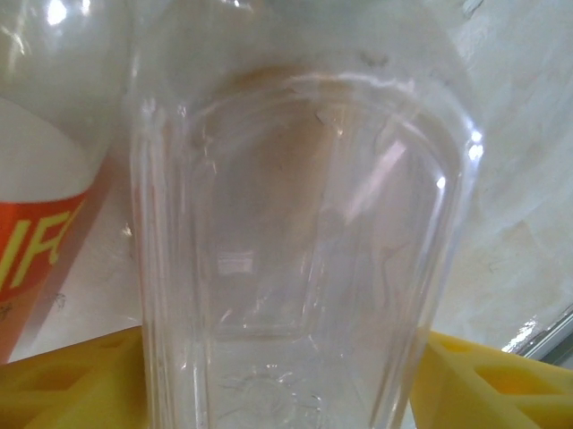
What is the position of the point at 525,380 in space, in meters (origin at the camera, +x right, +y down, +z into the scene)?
(0.049, 0.032, 0.069)

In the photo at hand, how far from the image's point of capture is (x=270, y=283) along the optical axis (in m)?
0.12

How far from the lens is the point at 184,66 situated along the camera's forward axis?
0.301 ft

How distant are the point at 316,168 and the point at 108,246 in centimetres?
7.0

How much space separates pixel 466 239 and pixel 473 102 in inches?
1.91

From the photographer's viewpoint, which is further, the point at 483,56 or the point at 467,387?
the point at 483,56

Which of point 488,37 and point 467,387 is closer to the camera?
point 467,387

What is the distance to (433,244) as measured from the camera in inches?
4.83

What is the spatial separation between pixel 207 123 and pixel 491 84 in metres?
0.09

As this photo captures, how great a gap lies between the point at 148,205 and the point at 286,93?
5.2 centimetres

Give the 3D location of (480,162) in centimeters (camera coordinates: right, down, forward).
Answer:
(6.5, -1.8, 11.4)

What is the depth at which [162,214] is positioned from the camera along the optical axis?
10.6cm

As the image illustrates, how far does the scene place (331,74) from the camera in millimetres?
96

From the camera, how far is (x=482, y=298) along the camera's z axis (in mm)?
139

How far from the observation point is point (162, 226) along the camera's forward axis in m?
0.11

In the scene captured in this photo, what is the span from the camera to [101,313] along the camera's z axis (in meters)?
0.12

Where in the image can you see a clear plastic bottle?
(295, 224)

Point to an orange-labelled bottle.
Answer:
(36, 242)
